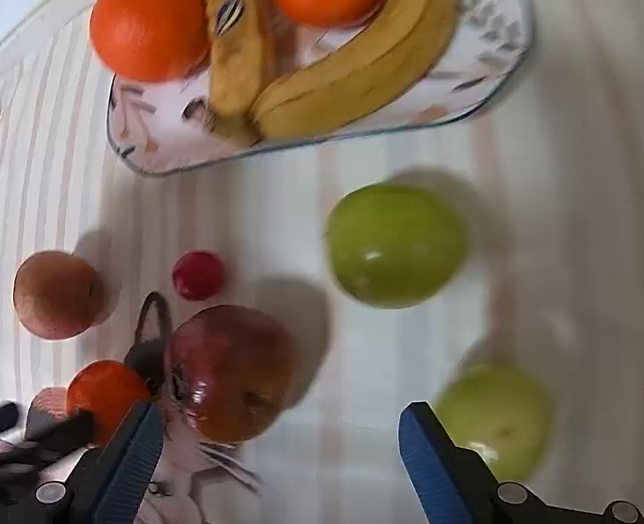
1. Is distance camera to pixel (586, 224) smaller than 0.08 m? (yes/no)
No.
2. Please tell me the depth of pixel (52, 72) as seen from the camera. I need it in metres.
0.362 m.
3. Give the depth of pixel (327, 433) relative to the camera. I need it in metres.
0.207 m.
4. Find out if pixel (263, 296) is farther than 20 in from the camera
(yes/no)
No.
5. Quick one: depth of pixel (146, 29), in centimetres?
20.6 cm.
